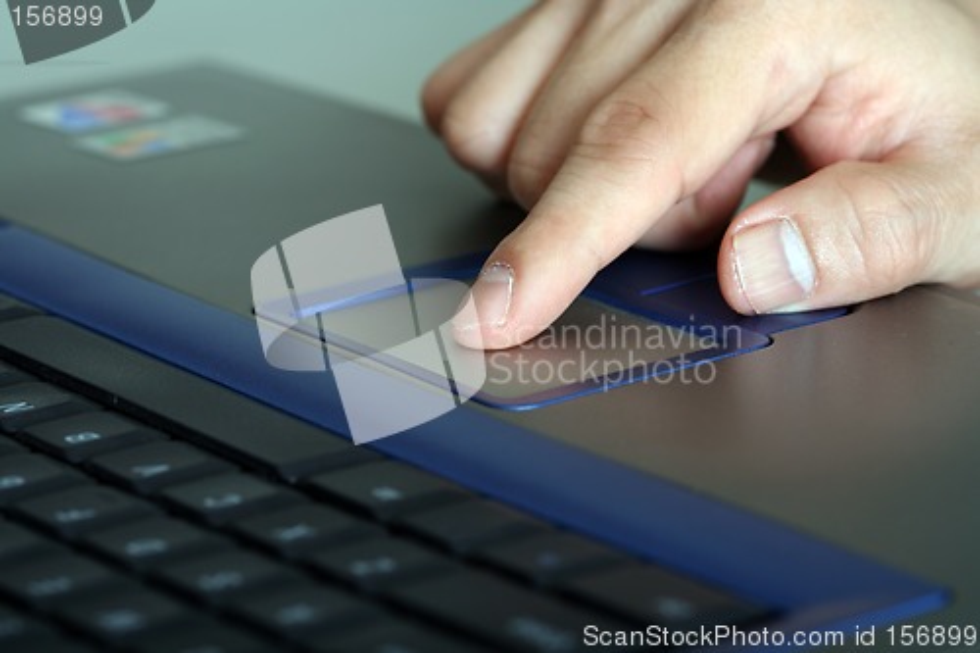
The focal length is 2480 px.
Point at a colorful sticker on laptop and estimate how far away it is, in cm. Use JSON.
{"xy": [159, 138], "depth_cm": 40.1}
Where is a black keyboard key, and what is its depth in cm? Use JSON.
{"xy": [663, 599], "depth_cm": 24.3}
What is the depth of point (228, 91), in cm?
43.9
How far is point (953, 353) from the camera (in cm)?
31.0
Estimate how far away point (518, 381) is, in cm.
29.6
